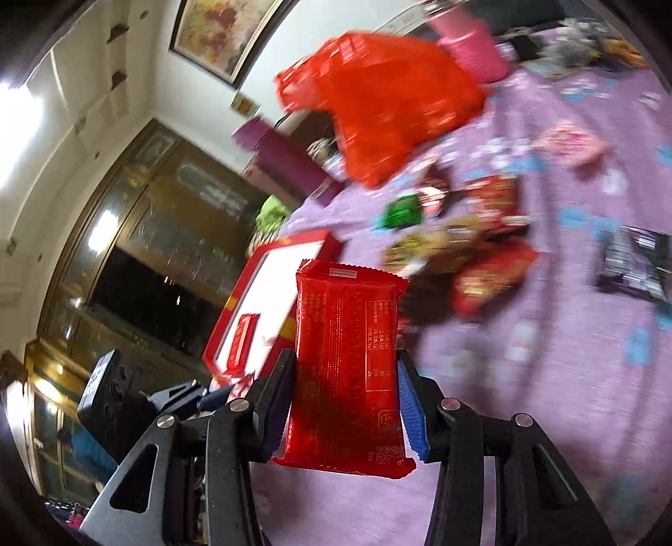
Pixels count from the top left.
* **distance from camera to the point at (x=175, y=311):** 2.70 m
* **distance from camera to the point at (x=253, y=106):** 1.96 m
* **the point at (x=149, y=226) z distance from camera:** 2.45 m
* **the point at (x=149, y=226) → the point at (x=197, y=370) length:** 1.92 m
